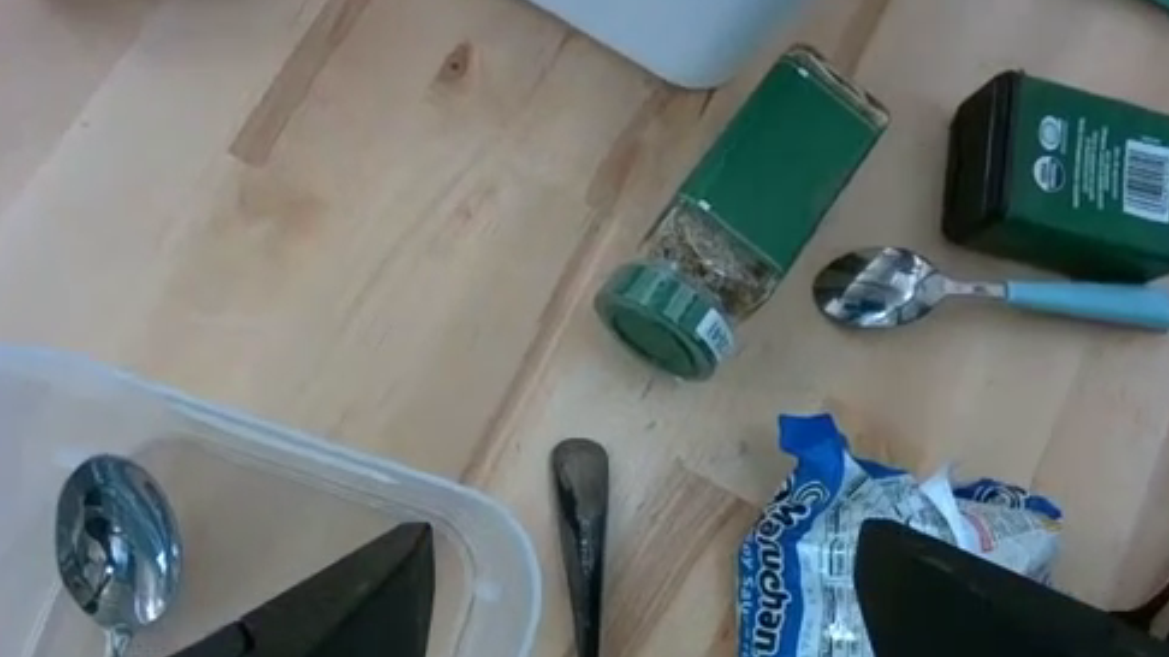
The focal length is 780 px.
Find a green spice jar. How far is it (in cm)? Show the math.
Pixel: (727, 239)
Edges: (691, 176), (795, 257)
Span in pixels = √((795 - 691)² + (257 - 176)²) = 132 px
Physical span ≈ 4.0 cm
Depth = focal length · physical span / span in pixels = 780 · 4.0 / 132 = 23.6 cm
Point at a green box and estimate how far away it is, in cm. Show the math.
Pixel: (1076, 167)
Edges: (1051, 268), (1100, 97)
Span in pixels = √((1100 - 1051)² + (268 - 97)²) = 178 px
Physical span ≈ 6.3 cm
Depth = focal length · physical span / span in pixels = 780 · 6.3 / 178 = 27.6 cm
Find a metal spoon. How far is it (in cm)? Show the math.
Pixel: (119, 533)
Edges: (66, 584), (176, 544)
Span in pixels = √((176 - 66)² + (584 - 544)²) = 117 px
Physical span ≈ 3.1 cm
Depth = focal length · physical span / span in pixels = 780 · 3.1 / 117 = 20.7 cm
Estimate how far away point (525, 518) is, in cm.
25.7
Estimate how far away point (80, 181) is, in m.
0.244
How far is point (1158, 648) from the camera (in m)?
0.070
